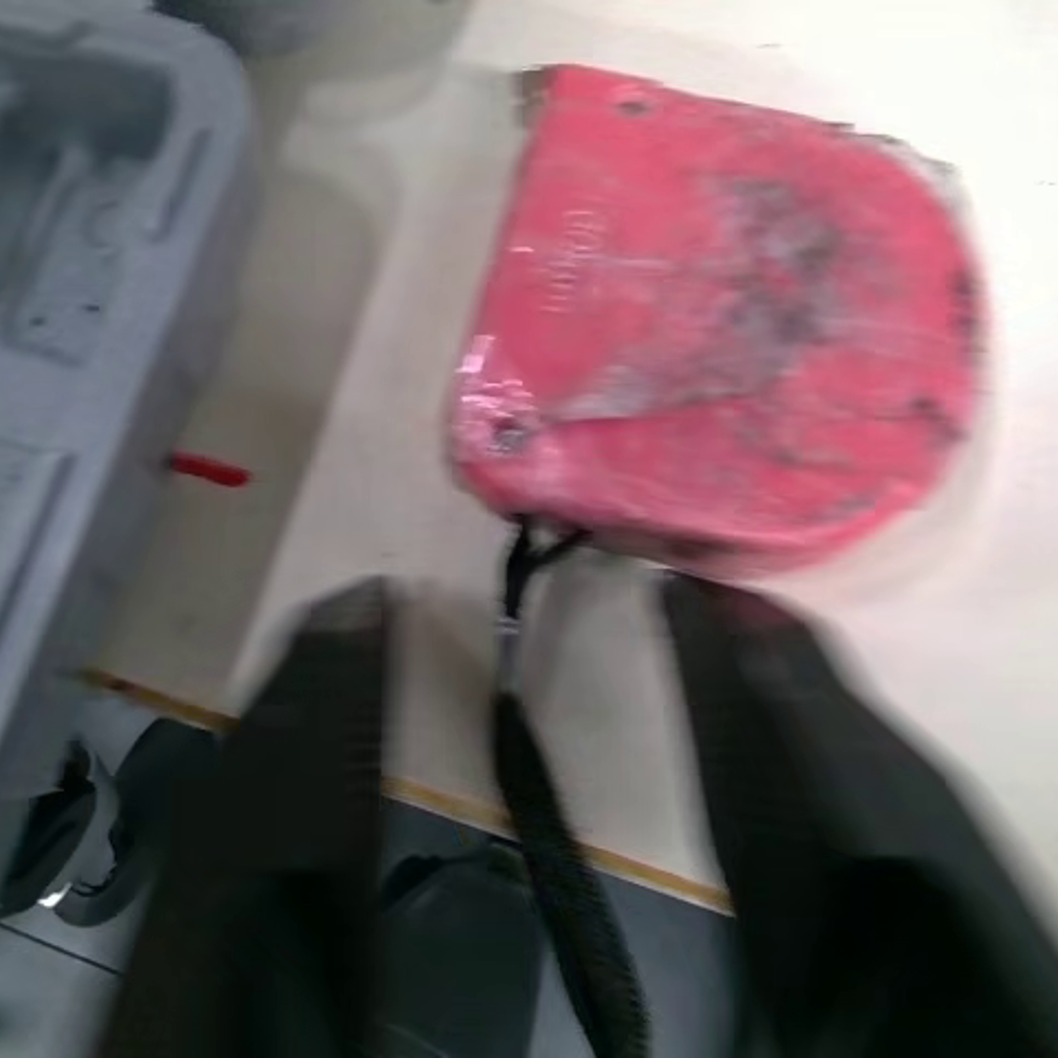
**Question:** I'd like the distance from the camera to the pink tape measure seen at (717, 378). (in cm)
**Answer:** About 8.8cm

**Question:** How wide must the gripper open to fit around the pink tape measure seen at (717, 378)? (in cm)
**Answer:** About 5.4cm

